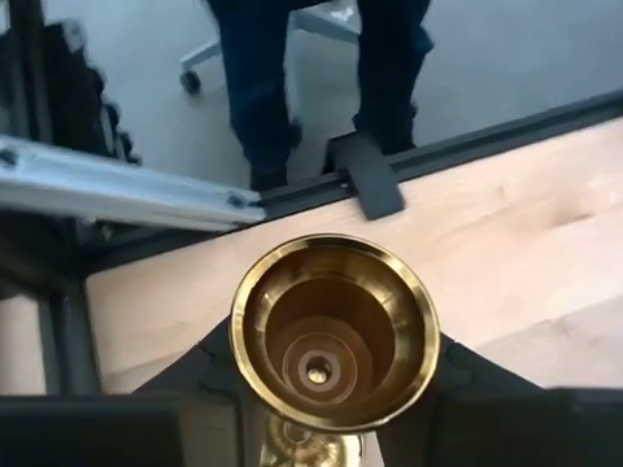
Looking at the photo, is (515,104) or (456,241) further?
(515,104)

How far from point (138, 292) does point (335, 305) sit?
17.3cm

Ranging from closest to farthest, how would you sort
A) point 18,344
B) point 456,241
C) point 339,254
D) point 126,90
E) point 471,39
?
point 339,254 < point 18,344 < point 456,241 < point 126,90 < point 471,39

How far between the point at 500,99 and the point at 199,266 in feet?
4.476

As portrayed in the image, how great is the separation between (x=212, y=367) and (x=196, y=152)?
4.129 ft

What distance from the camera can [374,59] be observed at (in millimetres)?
938

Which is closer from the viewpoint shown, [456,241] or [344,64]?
[456,241]

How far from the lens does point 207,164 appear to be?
1234 mm

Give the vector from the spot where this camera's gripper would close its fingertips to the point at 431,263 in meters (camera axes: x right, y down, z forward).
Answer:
(0.067, -0.002, 0.138)

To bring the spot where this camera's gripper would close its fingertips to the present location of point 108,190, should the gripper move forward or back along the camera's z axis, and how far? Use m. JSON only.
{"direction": "forward", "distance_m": 0.077}

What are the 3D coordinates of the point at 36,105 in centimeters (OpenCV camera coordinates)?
(-17.0, -7.9, 24.6)

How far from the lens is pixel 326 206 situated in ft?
0.844

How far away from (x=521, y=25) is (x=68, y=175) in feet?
5.606

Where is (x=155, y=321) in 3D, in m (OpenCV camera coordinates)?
(-0.085, 0.048, 0.223)

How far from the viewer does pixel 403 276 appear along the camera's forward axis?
0.078 metres

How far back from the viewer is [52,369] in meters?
0.193

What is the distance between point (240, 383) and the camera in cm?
6.4

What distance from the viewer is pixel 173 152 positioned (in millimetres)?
1244

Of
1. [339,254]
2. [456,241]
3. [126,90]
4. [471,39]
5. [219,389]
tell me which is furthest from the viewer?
[471,39]

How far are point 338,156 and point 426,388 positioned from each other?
0.210m

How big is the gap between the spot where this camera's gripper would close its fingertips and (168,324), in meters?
0.142

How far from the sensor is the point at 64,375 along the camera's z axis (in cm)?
19.4

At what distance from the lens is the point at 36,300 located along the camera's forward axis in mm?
199

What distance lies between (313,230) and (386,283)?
0.559 ft

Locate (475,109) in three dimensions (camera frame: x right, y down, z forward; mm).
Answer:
(499, -379, 1334)

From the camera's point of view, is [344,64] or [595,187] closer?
[595,187]

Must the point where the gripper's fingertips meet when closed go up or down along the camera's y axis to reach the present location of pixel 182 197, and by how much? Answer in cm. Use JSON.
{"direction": "up", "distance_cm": 3.9}
